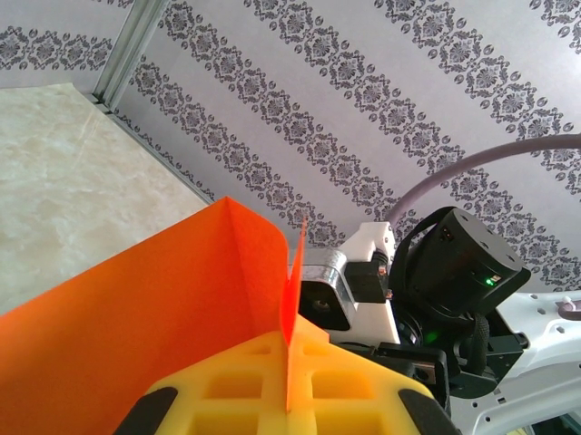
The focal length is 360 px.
Need depth of the surface at (538,14) from the camera. Roughly is fine.
about 522 mm
Given the surface at (14,178) and the surface at (127,187), return the one farther from the camera.
the surface at (127,187)
Which one is closer up, the surface at (309,34) or the surface at (357,335)?
the surface at (357,335)
I need the actual distance from the surface at (143,145) to the surface at (358,131), not the on-screen one. Roughly is fine.
about 439 mm
